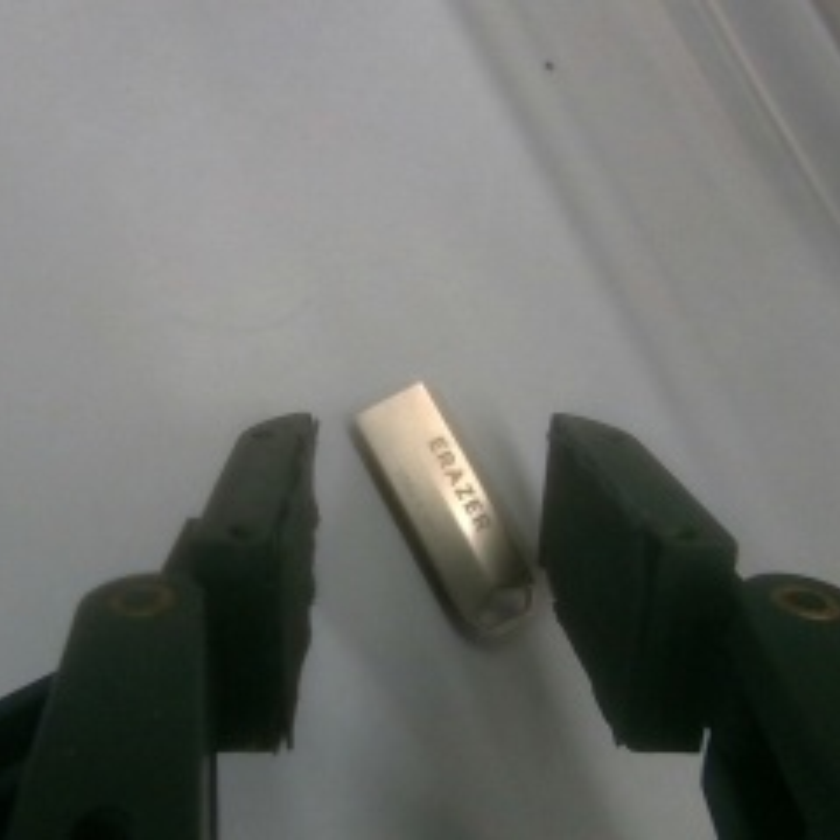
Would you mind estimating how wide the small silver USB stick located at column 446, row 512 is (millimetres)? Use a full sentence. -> The small silver USB stick located at column 446, row 512 measures 14 millimetres across.
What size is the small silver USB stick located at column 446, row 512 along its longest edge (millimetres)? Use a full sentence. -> From one end to the other, the small silver USB stick located at column 446, row 512 is roughly 39 millimetres.
